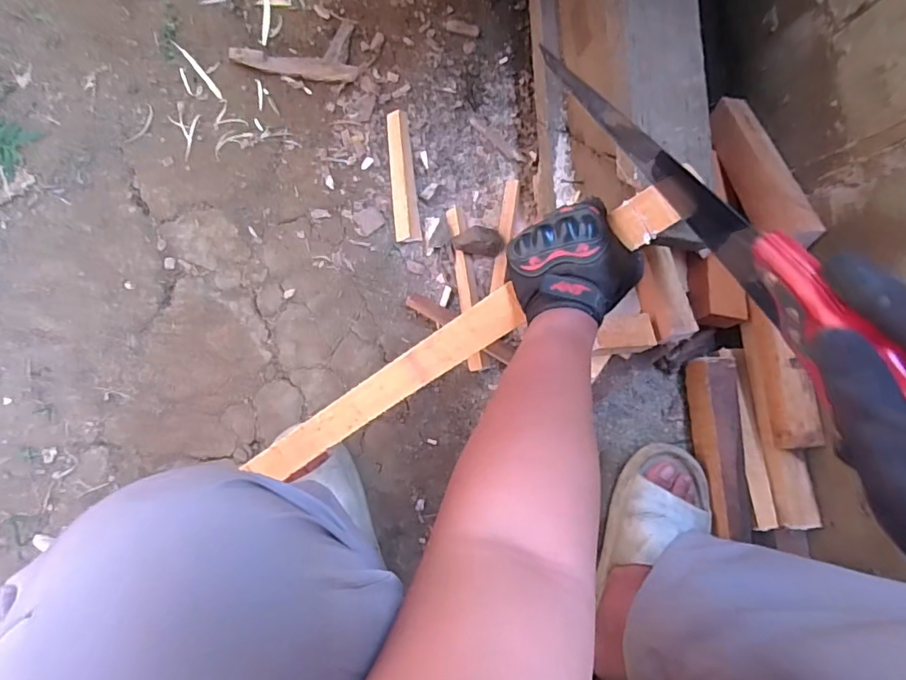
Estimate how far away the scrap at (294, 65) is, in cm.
71.4
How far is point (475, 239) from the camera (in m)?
0.693
